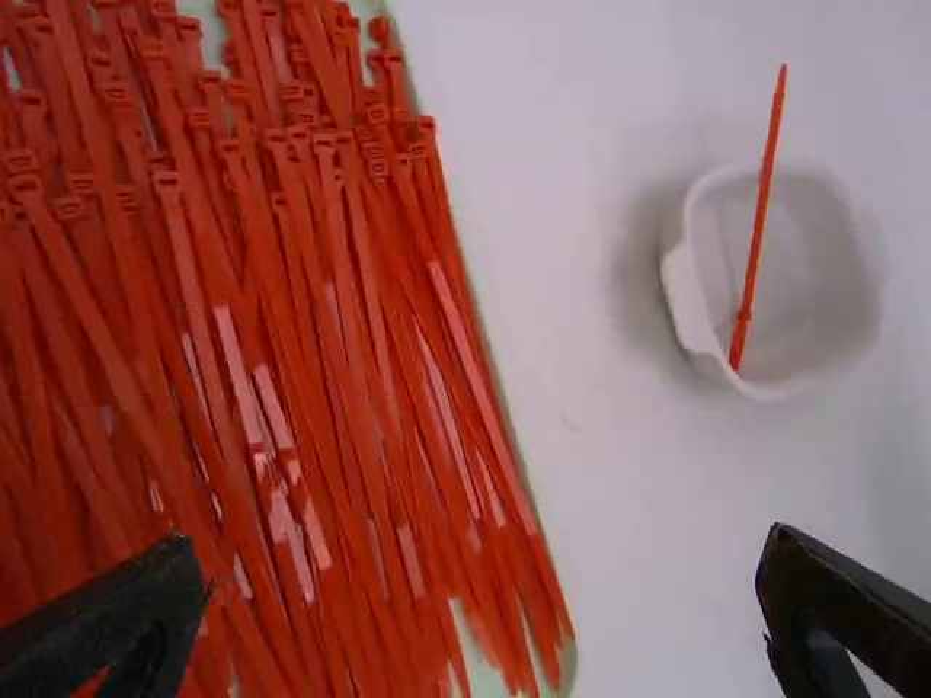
is the white dish at (677,278) more right than the gripper fingers yep
Tell me how much farther the gripper must advance to line up with the white dish at (677,278). Use centimeters. 22.2 centimetres
